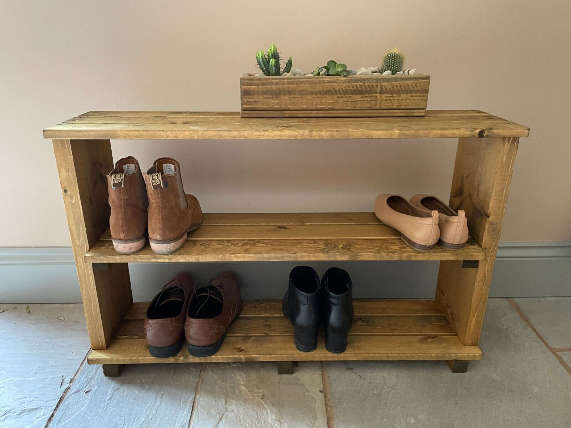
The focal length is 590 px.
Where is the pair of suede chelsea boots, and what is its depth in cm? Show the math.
Location: (150, 207)
Edge pixels: (124, 157), (172, 252)
Span in the image = sqrt((172 - 124)**2 + (252 - 157)**2) = 106 px
Real span ~ 17.8 cm
Distance from the camera = focal length * real span / span in the image = 590 * 17.8 / 106 = 99.1 cm
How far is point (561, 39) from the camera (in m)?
1.147
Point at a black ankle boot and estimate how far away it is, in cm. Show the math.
Location: (303, 307)
Edge pixels: (301, 266), (305, 351)
Span in the image = sqrt((305 - 301)**2 + (351 - 266)**2) = 85 px
Real span ~ 15.5 cm
Distance from the camera = focal length * real span / span in the image = 590 * 15.5 / 85 = 107.6 cm
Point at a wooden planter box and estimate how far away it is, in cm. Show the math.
Location: (332, 96)
Edge pixels: (241, 96), (427, 95)
Span in the image = sqrt((427 - 241)**2 + (96 - 95)**2) = 186 px
Real span ~ 30.8 cm
Distance from the camera = focal length * real span / span in the image = 590 * 30.8 / 186 = 97.7 cm
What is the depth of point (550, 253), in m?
1.318
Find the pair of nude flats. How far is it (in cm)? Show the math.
Location: (424, 221)
Edge pixels: (374, 204), (467, 237)
Span in the image = sqrt((467 - 374)**2 + (237 - 204)**2) = 99 px
Real span ~ 17.1 cm
Distance from the camera = focal length * real span / span in the image = 590 * 17.1 / 99 = 101.9 cm
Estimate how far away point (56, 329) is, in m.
1.231
